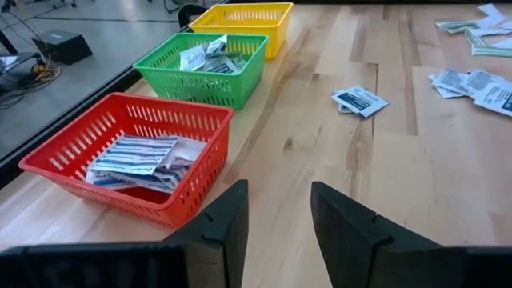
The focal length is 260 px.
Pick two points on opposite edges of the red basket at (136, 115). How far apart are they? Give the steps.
Actual size ~ 15.1 cm
Edges: (70, 124), (218, 173)
Size in pixels = sqrt((218 - 70)**2 + (173 - 124)**2) = 156 px
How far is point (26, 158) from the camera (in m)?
0.21
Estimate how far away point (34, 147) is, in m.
0.30
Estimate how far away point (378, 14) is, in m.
0.52
